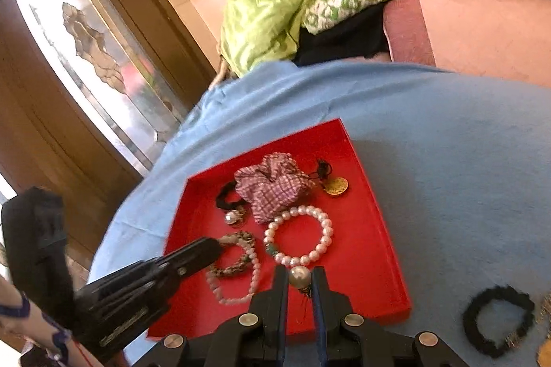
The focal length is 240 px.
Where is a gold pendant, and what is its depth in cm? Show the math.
Location: (334, 187)
Edge pixels: (324, 189), (348, 184)
Apparent span = √((348 - 324)² + (189 - 184)²) = 25 px
Physical span ≈ 2.6 cm
Depth = focal length × physical span / apparent span = 240 × 2.6 / 25 = 25.0 cm
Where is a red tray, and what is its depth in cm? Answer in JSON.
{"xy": [360, 265], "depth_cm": 19.2}
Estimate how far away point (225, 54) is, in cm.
61.0
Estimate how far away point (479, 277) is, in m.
0.141
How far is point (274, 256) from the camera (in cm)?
22.5
